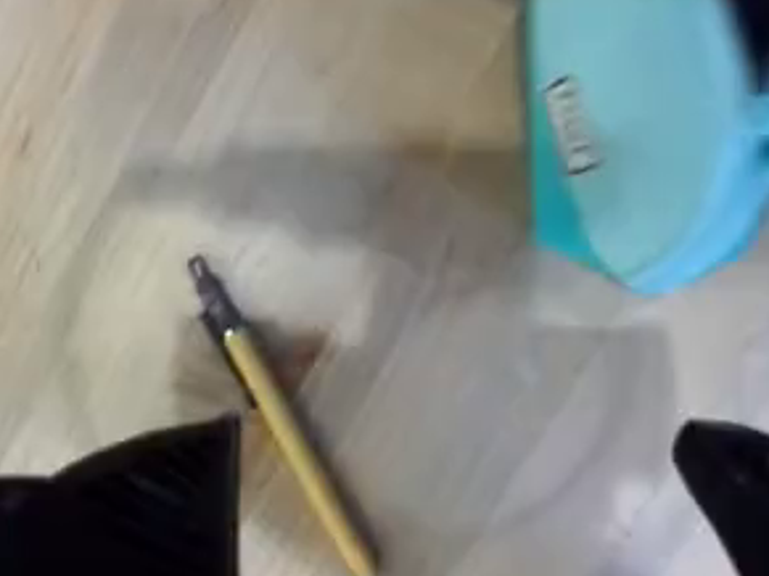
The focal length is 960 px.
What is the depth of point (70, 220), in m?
0.39
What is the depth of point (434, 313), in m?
0.38
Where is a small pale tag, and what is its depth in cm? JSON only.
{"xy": [569, 128], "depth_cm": 33.2}
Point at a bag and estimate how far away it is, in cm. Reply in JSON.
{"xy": [648, 107], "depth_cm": 29.8}
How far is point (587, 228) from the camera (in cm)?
34.0
